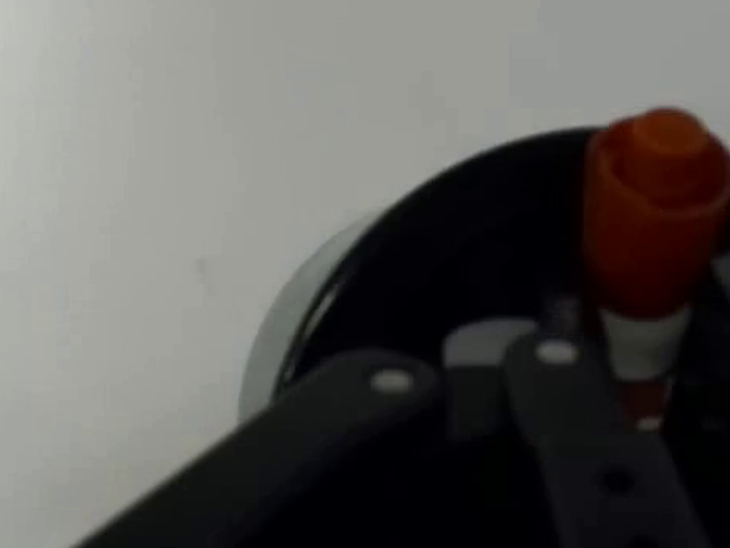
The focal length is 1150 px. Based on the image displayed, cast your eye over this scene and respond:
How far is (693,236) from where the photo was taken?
140mm

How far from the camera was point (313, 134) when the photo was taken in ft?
0.810

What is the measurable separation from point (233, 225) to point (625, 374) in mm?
110

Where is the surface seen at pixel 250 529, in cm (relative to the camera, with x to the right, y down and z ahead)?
(-1.0, 2.1, 10.0)

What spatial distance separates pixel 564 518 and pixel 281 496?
0.083 ft

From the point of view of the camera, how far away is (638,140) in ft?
0.460

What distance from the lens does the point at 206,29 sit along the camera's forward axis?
9.55 inches

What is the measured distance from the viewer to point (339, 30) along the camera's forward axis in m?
0.248

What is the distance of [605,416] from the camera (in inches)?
4.41

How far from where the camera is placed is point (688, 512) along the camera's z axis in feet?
0.311

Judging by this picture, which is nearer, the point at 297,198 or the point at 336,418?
the point at 336,418

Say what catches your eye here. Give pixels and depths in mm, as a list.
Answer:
- marker (655, 234): 140 mm

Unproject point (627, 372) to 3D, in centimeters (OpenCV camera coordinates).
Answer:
(3.6, 1.3, 15.7)

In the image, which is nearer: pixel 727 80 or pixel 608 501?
pixel 608 501

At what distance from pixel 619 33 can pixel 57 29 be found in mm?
124

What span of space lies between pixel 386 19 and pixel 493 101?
30 millimetres

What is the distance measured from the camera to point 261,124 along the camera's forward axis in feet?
0.804
